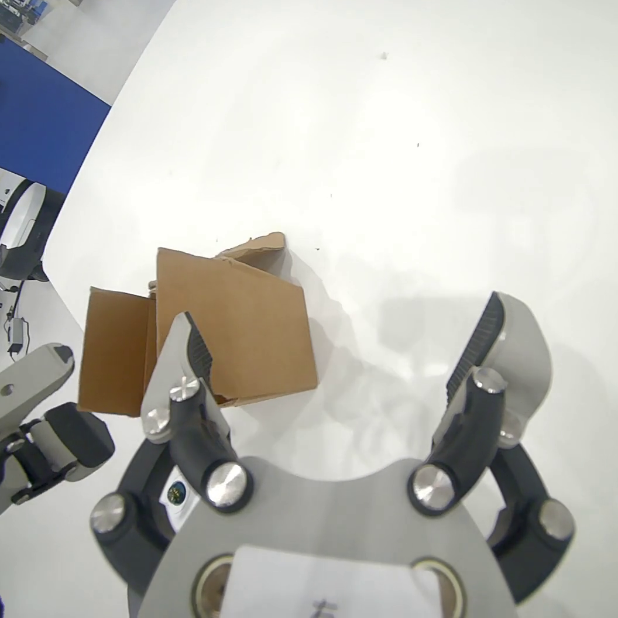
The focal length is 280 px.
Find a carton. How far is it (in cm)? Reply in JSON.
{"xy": [249, 316], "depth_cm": 17.2}
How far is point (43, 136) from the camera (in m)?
0.929
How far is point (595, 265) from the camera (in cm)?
15.6
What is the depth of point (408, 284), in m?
0.198
